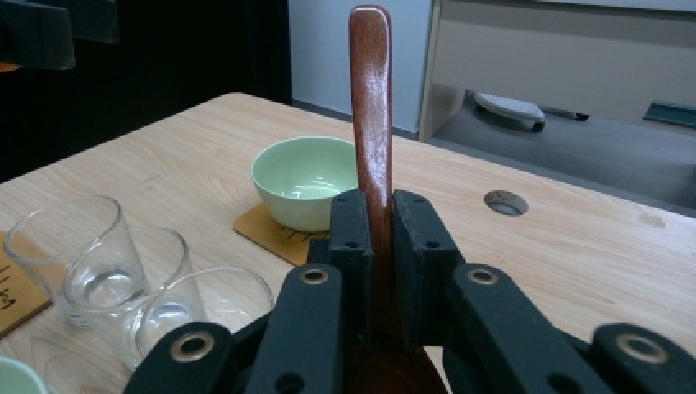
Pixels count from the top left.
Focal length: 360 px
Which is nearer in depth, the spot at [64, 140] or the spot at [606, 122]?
The spot at [64, 140].
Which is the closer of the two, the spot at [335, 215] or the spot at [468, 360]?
The spot at [468, 360].
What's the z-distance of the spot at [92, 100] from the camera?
1.26 m.
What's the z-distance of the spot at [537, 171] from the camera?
1.57 m.
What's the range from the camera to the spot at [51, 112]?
1.16 m.
